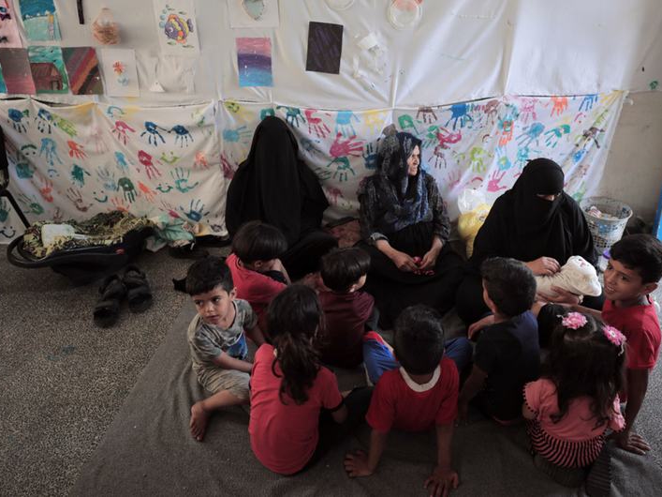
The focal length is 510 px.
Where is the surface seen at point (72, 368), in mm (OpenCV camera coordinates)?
(-1147, 535, 2384)

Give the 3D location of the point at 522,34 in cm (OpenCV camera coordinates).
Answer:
(110, -123, 280)

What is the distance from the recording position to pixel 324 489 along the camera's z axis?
170cm

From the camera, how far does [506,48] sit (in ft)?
9.37

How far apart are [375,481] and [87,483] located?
975mm

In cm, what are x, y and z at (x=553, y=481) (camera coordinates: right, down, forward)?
(76, 80, 167)

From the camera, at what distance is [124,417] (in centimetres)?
206

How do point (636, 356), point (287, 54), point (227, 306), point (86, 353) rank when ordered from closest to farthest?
point (636, 356), point (227, 306), point (86, 353), point (287, 54)

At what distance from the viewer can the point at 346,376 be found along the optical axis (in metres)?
2.21

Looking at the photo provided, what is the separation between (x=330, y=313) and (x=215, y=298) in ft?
1.50

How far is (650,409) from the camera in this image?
1.95 meters

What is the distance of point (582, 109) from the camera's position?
3.02 metres

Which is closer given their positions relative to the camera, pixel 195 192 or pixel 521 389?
pixel 521 389

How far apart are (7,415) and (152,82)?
1.91 m

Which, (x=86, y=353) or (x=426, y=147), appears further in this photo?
(x=426, y=147)

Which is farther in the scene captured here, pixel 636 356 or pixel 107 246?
pixel 107 246

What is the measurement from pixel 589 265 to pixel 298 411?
4.93 ft

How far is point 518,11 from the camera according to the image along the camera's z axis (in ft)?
9.01

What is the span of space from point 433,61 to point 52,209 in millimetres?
2653

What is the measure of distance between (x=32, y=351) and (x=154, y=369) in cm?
66

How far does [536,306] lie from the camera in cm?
222

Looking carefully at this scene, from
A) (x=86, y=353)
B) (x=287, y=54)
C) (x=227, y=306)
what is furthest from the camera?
(x=287, y=54)

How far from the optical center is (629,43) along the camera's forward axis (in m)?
2.87
